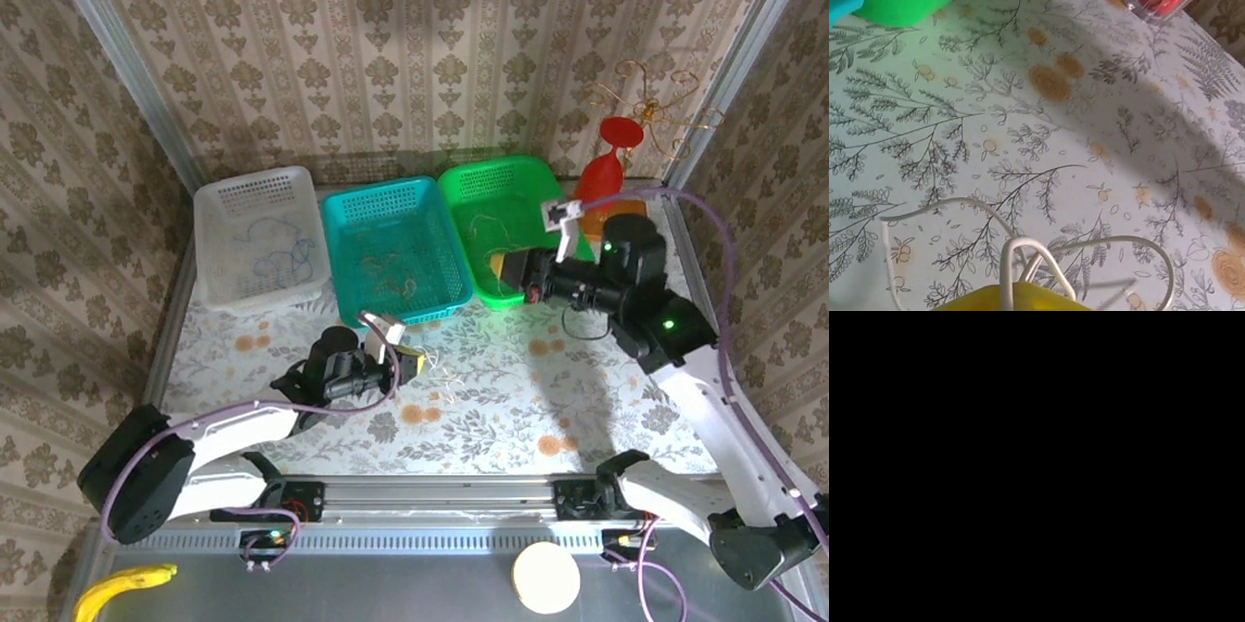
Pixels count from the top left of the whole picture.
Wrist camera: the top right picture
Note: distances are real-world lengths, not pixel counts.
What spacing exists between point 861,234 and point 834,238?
0.013 meters

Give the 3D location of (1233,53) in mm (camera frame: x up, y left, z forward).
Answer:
(153, -292, 652)

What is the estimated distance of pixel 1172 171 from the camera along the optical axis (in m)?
0.366

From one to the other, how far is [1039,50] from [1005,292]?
306 millimetres

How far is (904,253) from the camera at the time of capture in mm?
207

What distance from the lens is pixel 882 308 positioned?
0.187 metres

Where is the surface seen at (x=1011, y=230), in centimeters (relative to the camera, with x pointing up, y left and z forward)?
(-4.3, 1.5, 24.4)

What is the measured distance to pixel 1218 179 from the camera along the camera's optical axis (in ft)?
1.300

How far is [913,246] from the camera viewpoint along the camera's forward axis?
211 mm

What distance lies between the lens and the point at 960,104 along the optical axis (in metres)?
0.282

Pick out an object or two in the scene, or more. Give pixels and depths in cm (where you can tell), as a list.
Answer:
- cream cable [1119,236]
- desk [1108,108]: 37.0 cm

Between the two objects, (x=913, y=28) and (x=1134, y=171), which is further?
(x=1134, y=171)

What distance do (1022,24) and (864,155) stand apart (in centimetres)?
20.6

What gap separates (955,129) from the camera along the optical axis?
0.880 ft

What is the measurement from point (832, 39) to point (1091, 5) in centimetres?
29.4

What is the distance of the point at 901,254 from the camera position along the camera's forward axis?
0.206m

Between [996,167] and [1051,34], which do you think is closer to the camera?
[996,167]

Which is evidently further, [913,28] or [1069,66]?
[1069,66]
